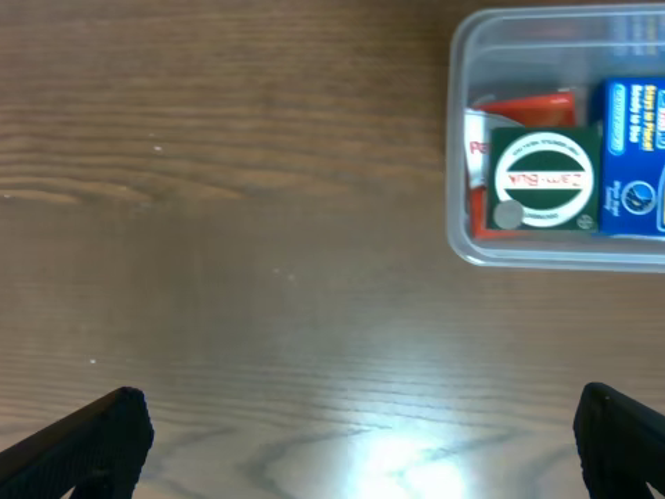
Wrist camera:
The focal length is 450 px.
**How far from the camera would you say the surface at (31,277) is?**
The surface at (31,277) has a depth from the camera of 37.8 centimetres.

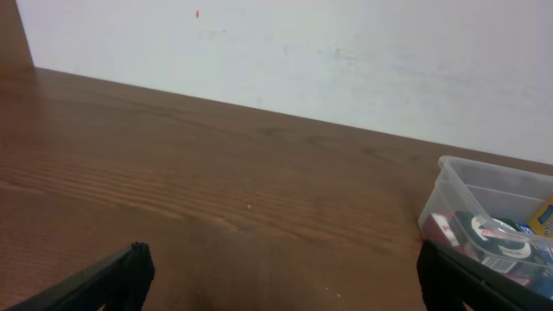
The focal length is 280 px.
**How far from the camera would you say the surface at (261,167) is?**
The surface at (261,167) has a depth from the camera of 43.3 centimetres.

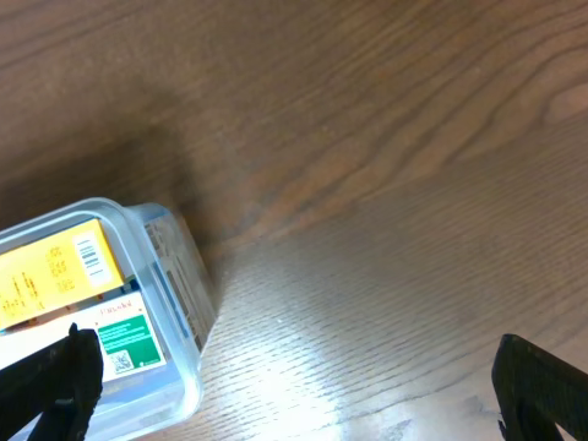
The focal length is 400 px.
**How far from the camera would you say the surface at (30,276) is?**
The surface at (30,276) has a depth from the camera of 22.0 centimetres.

